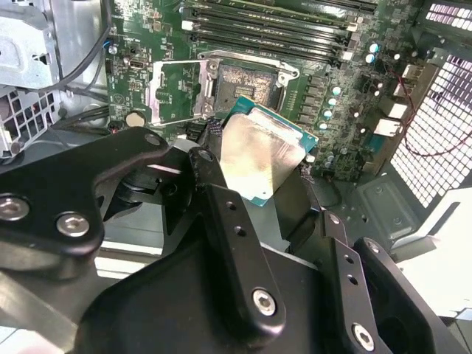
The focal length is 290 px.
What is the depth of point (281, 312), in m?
0.062
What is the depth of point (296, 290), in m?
0.078
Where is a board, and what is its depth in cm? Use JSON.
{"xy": [156, 66], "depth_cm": 24.6}
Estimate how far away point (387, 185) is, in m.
0.294
